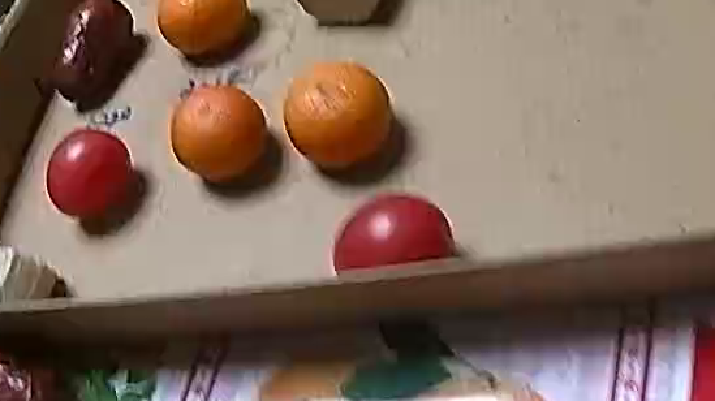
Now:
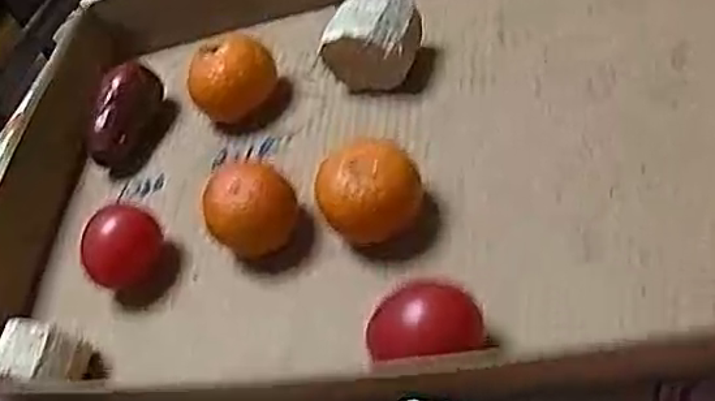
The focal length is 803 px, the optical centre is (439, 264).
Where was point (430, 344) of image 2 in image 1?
[398, 254]
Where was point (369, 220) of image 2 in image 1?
[337, 142]
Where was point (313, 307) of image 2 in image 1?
[279, 227]
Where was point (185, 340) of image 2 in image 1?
[150, 259]
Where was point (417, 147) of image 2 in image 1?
[386, 74]
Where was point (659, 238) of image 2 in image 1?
[626, 162]
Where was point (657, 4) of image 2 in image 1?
out of view
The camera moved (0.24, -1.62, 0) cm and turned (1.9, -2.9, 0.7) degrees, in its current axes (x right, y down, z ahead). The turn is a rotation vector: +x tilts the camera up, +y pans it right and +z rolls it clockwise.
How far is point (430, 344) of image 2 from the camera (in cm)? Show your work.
Same point in image 1: (398, 254)
Lens distortion: small
Corrected for the turn = (398, 254) rotated by (-1.9, 2.9, -0.7) degrees = (439, 281)
Parallax in y = 281 - 344 = -63 px
Pixels from centre = 281 - 264 = 17 px
Depth = (focal length · move down - pixels from centre · move ahead) / parallax = (803 · (-1.62) - 17 · 0) / (-63) = (-1300.86 - 0) / (-63) = -1300.86 / (-63) = 20.6 cm
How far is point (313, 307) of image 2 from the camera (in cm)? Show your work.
Same point in image 1: (279, 227)
Lens distortion: small
Corrected for the turn = (279, 227) rotated by (-1.9, 2.9, -0.7) degrees = (321, 256)
Parallax in y = 256 - 307 = -51 px
Pixels from centre = 256 - 264 = -8 px
Depth = (focal length · move down - pixels from centre · move ahead) / parallax = (803 · (-1.62) - (-8) · 0) / (-51) = (-1300.86 - 0) / (-51) = -1300.86 / (-51) = 25.5 cm
